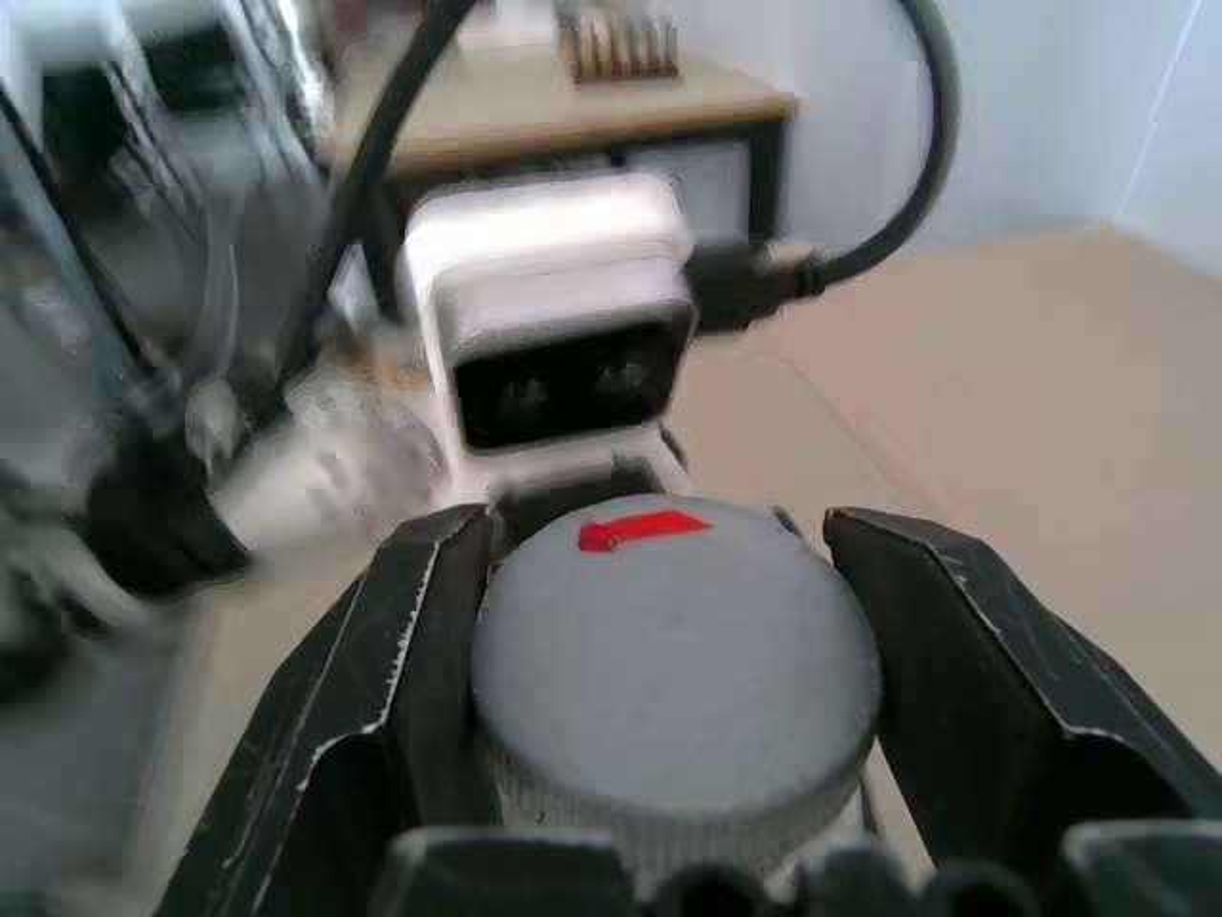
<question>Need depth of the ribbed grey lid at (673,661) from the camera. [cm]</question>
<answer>8.2 cm</answer>
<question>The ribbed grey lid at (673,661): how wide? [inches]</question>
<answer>1.8 in</answer>
